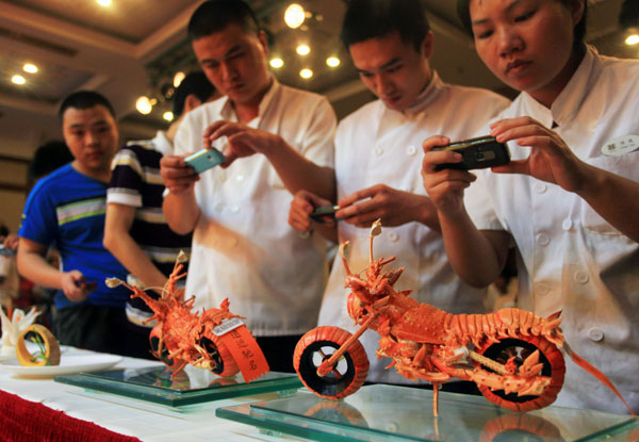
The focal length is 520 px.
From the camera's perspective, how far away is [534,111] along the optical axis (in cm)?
116

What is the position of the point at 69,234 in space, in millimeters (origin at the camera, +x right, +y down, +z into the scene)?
(-1032, 57, 2143)

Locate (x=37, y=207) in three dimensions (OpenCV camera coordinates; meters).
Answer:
(-1.19, -0.06, 2.18)

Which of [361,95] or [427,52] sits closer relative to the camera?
[427,52]

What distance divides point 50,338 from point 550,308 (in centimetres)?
121

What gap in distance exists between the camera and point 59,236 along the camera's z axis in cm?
220

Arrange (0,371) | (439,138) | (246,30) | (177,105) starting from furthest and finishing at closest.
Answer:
(177,105) > (246,30) > (0,371) > (439,138)

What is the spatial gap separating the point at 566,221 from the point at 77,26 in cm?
216

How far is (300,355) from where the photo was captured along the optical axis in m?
0.88

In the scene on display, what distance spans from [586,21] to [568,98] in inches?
6.8

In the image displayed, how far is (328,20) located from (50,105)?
1.64m

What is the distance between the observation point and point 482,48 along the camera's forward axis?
43.8 inches

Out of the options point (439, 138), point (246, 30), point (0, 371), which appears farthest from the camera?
point (246, 30)

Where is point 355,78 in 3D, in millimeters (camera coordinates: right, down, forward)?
(116, -462, 1679)

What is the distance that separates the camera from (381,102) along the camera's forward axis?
58.9 inches

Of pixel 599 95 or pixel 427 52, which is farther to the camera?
pixel 427 52

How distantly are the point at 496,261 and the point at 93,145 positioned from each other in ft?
5.84

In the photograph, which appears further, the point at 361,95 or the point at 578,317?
the point at 361,95

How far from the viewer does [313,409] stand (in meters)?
0.77

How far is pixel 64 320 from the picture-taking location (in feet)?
6.92

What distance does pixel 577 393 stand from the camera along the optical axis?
1.03 metres

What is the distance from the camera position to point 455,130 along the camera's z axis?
138 centimetres

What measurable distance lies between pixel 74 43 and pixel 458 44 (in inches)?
70.6
